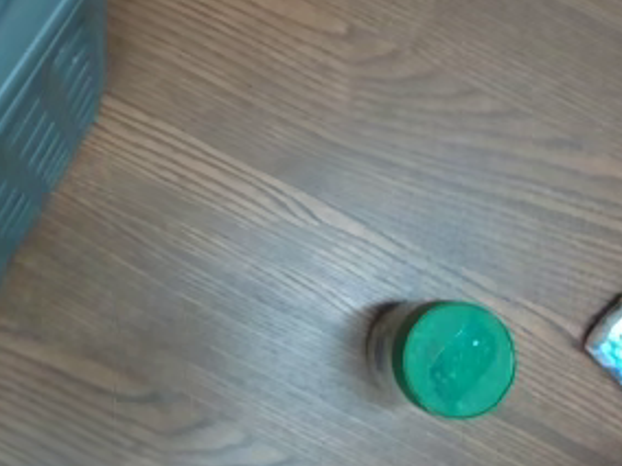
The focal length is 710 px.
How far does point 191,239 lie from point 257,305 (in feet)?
0.202

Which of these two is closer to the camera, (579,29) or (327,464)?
(327,464)

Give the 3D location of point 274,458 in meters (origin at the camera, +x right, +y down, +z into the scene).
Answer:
(-0.024, 0.147, 0.463)

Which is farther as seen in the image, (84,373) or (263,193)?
(263,193)

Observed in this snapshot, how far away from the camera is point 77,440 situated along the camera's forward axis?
445 millimetres

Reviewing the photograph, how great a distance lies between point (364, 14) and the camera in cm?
50.7

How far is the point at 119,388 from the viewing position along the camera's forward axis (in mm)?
452

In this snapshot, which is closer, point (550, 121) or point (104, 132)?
point (104, 132)

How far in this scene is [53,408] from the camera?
444mm

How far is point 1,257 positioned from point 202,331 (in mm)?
135

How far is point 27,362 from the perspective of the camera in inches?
17.50

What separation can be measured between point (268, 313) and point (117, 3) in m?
0.236

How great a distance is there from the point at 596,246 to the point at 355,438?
216 mm

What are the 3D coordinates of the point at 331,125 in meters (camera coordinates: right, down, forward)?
(0.013, -0.074, 0.494)

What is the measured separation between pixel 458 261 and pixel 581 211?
0.319ft

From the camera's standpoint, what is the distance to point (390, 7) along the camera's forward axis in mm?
511

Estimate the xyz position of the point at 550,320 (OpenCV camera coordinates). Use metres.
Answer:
(0.164, 0.061, 0.503)

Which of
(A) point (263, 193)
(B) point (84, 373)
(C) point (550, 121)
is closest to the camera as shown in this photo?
(B) point (84, 373)

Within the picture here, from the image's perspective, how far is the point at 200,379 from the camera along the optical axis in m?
0.461

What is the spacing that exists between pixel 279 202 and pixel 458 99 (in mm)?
148

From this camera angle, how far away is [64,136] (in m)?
0.392

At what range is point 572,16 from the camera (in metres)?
0.532

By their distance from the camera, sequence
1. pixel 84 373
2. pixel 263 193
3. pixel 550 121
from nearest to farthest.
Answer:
1. pixel 84 373
2. pixel 263 193
3. pixel 550 121
